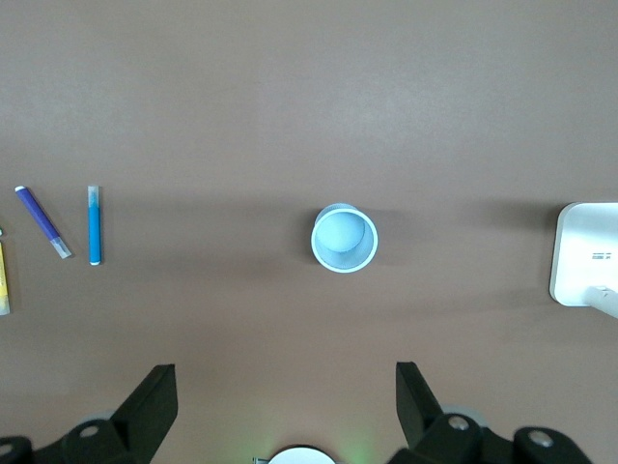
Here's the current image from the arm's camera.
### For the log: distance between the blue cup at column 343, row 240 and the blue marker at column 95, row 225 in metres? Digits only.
0.402

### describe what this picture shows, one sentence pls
A top-down view of a plain greyish-beige surface with a light blue cup near the middle, a few markers on the left, a white object at the right edge, and black gripper parts along the bottom.

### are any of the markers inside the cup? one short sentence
No, the cup is empty.

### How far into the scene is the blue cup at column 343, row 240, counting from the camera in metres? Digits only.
0.597

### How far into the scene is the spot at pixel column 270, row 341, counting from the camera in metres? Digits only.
0.648

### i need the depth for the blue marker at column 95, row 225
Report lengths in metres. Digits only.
0.602

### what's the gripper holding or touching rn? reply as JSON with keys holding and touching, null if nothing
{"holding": null, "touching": null}

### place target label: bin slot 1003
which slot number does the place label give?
Slot 1003

